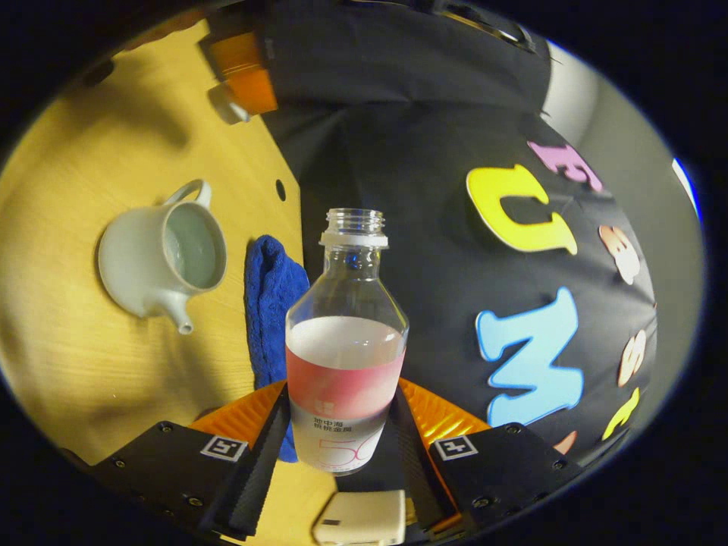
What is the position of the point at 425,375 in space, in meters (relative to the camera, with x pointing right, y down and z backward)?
(0.127, 0.230, -0.433)

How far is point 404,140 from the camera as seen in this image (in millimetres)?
689

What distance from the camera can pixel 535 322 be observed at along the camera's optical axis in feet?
1.452

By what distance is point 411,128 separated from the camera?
718mm

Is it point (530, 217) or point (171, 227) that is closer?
point (171, 227)

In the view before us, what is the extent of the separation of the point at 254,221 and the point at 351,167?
0.423m

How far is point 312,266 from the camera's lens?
0.571 meters

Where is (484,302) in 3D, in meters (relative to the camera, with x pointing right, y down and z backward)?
(0.265, 0.071, -0.476)

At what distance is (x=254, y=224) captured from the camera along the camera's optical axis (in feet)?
1.168

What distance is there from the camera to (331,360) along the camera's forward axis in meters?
0.082

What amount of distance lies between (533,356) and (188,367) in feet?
1.983

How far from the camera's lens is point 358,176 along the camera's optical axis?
641 millimetres

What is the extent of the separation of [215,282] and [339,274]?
87 mm

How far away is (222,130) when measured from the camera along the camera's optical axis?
302 mm

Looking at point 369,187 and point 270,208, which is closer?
point 270,208

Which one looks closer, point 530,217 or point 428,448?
point 428,448

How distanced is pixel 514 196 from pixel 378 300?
2.257 ft
